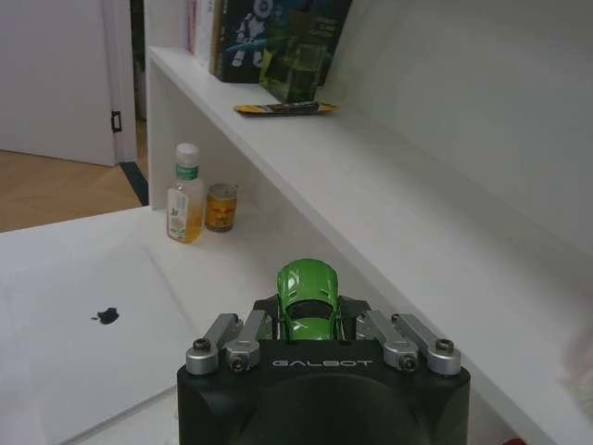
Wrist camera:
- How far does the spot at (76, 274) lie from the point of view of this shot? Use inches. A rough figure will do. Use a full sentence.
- The depth of the spot at (76, 274) is 22 in.
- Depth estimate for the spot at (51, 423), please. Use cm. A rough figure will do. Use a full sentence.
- Along the camera's viewing axis, the spot at (51, 423) is 40 cm out.
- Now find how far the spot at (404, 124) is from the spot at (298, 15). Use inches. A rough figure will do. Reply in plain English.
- Straight-line distance, the spot at (298, 15) to the spot at (404, 124): 8 in.
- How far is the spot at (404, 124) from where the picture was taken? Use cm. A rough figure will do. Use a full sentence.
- The spot at (404, 124) has a depth from the camera of 54 cm.
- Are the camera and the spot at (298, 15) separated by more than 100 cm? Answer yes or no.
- no
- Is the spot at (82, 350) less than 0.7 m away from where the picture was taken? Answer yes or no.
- yes
